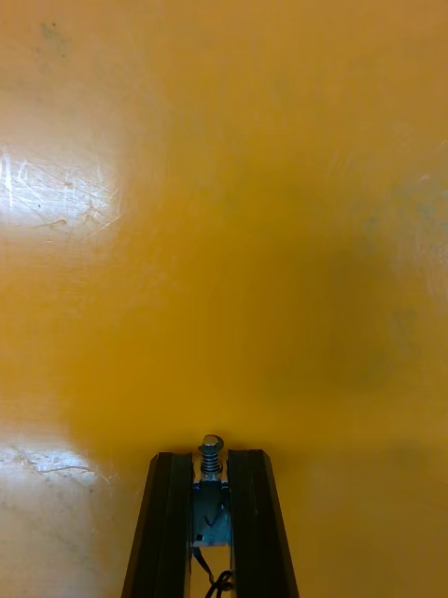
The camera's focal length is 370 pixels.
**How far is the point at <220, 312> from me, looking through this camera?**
9.3 centimetres.

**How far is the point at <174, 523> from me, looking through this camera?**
7.6 centimetres.

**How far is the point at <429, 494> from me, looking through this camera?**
10.5 centimetres.

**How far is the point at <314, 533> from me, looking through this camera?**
10.6 centimetres.

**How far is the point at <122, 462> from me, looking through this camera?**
9.9 centimetres.

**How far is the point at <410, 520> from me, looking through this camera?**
10.6 centimetres.

